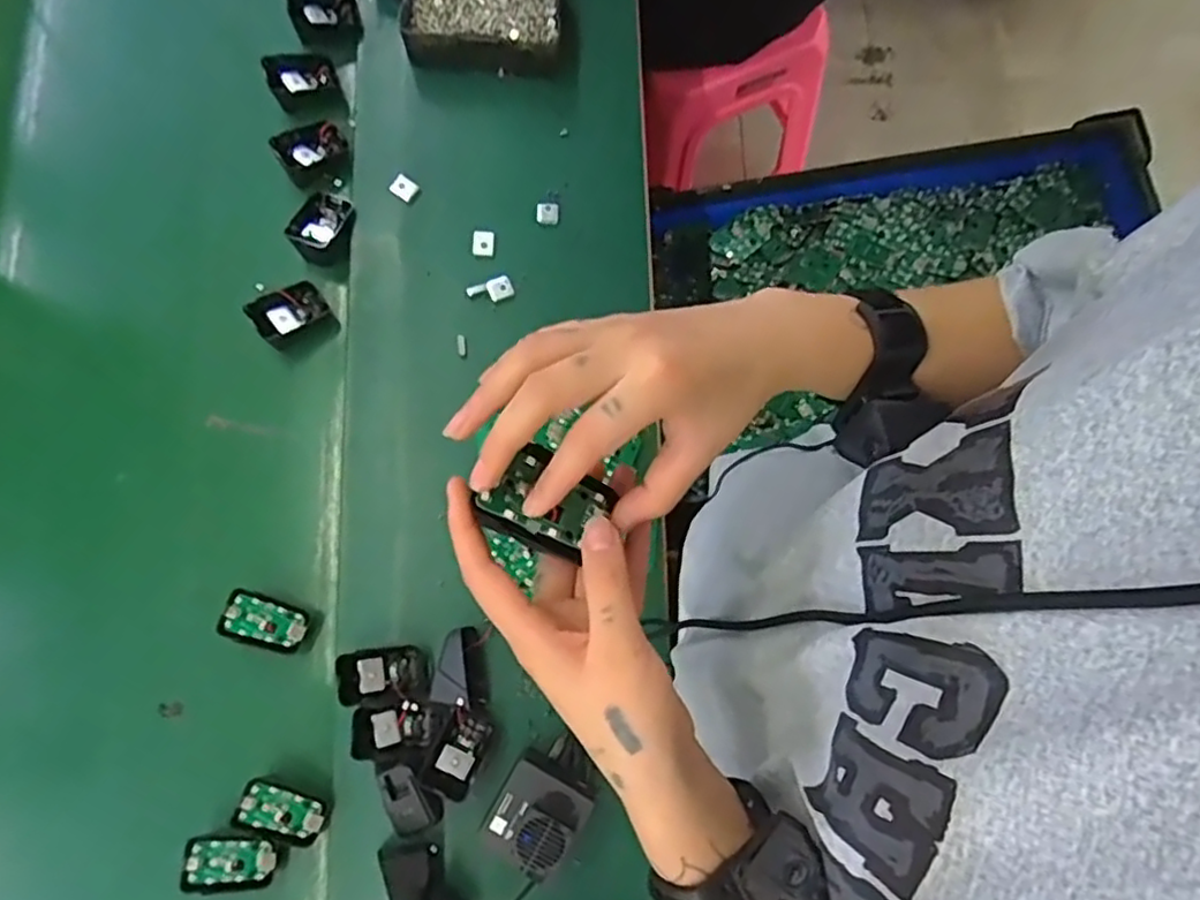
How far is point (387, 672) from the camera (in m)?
0.618
